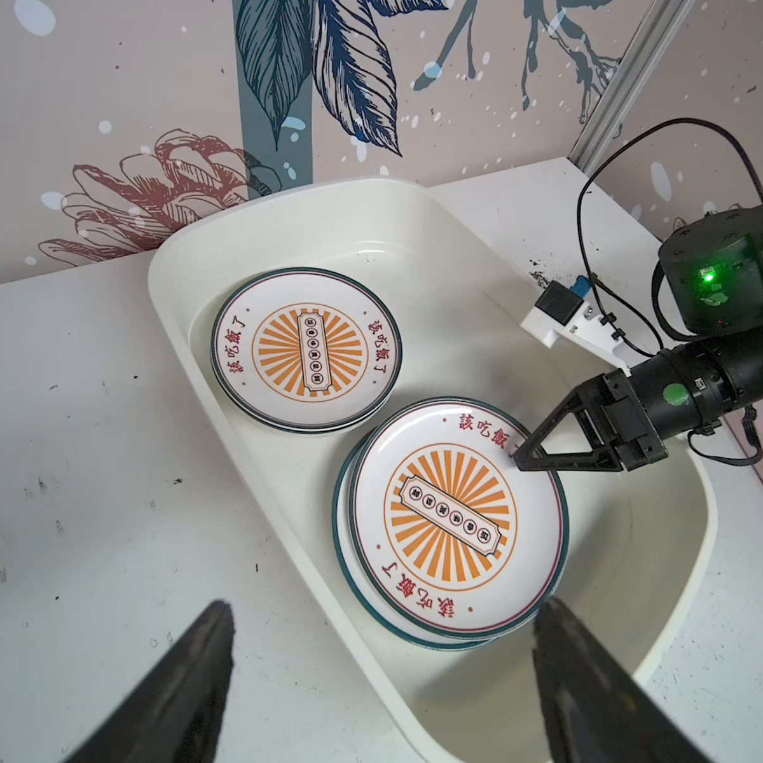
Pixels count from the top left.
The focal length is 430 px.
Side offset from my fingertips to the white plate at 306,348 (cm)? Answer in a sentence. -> To be in line with the white plate at 306,348, the fingertips should slide 7.0 centimetres to the left.
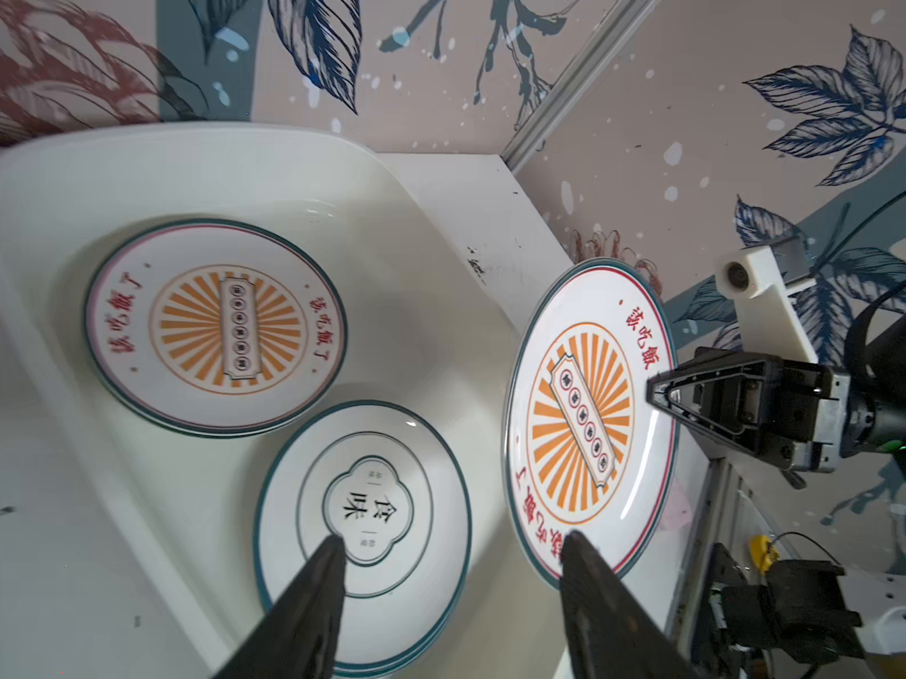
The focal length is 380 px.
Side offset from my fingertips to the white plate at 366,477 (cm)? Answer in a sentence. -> To be in line with the white plate at 366,477, the fingertips should slide 7.1 centimetres to the left.
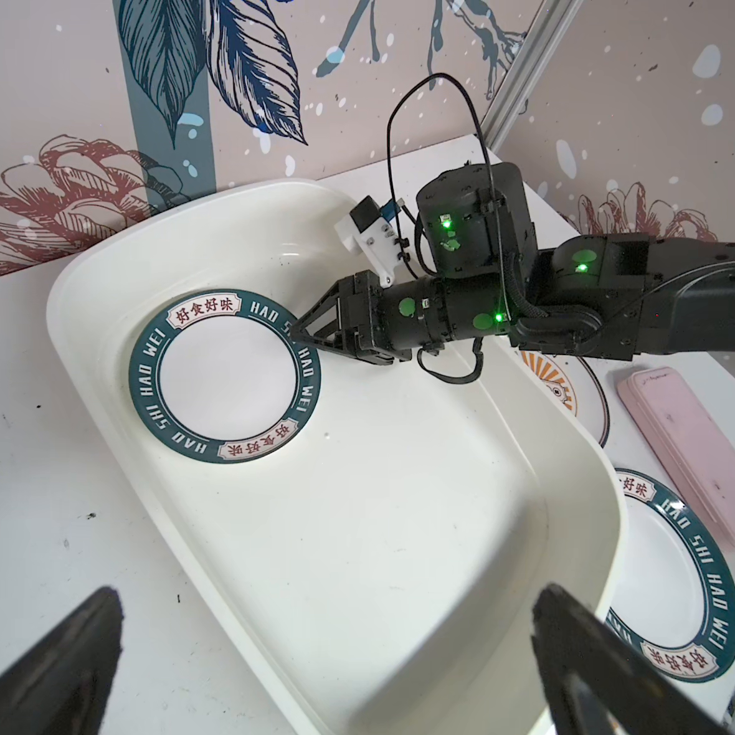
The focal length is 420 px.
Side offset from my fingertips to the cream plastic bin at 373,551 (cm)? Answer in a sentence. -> To be in line with the cream plastic bin at 373,551, the fingertips should slide 4.5 centimetres to the right.
